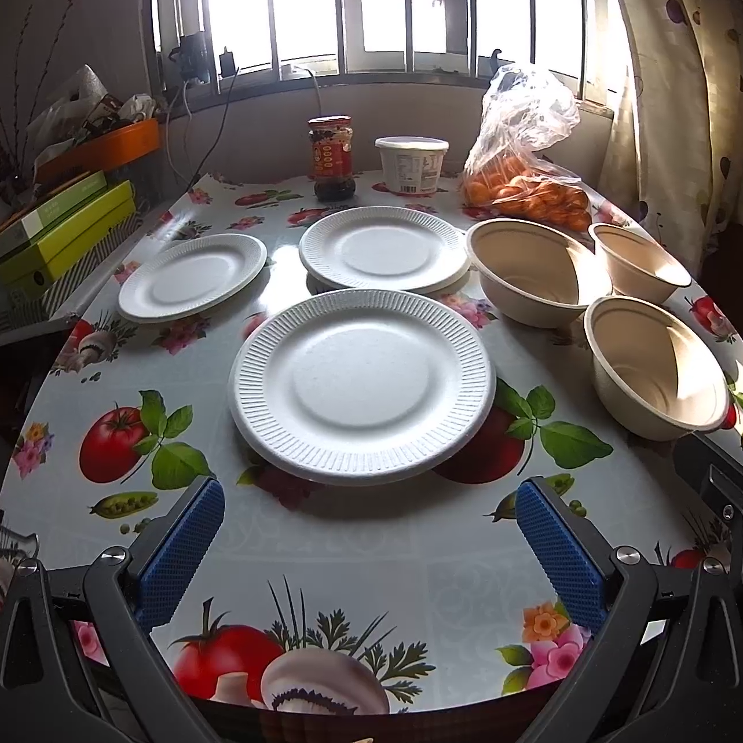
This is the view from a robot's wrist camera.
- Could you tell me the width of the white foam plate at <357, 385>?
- 16.9 cm or so.
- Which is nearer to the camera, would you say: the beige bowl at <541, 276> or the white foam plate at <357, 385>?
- The white foam plate is closer.
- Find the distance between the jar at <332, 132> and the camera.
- Approximately 42.7 cm.
